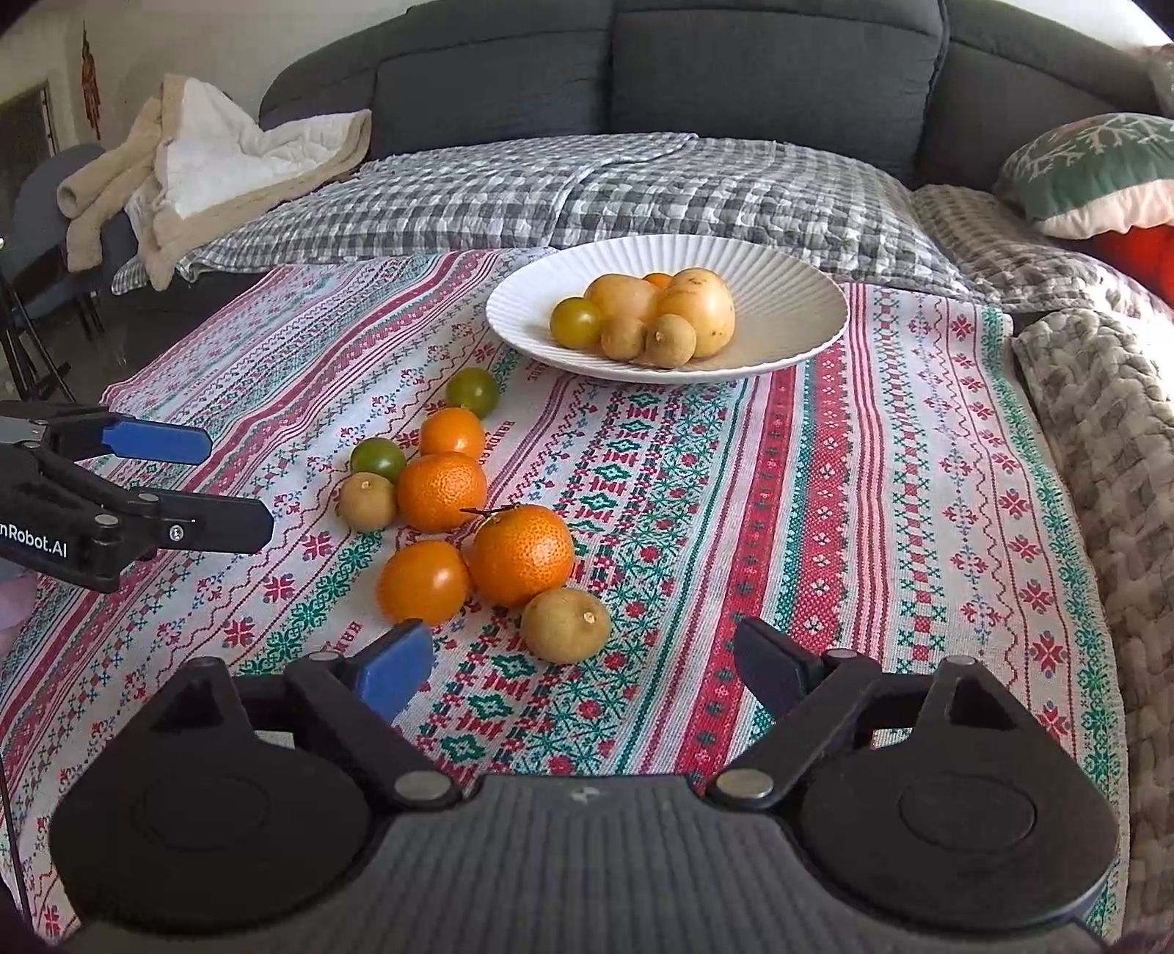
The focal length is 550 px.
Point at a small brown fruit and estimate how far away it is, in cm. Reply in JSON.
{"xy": [567, 626], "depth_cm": 16.8}
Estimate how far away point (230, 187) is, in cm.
85.5
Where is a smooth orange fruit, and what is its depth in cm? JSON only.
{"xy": [424, 580], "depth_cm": 18.0}
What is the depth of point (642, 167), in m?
0.506
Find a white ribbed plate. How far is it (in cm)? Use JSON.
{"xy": [808, 309], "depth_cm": 29.1}
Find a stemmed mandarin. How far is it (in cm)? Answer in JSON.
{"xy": [522, 555], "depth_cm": 17.9}
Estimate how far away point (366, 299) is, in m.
0.444
